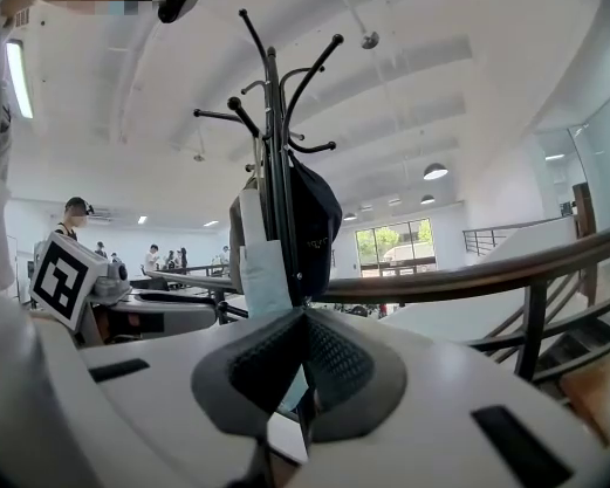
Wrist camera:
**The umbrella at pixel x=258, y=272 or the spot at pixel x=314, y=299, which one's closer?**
The umbrella at pixel x=258, y=272.

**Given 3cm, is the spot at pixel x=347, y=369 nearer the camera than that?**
No.

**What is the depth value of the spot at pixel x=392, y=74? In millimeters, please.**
1614mm.

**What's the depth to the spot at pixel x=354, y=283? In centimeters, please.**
55.2cm.

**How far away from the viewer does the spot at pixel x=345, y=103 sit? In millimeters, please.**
2143mm.

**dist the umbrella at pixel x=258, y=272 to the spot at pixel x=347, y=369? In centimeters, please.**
19.8cm.

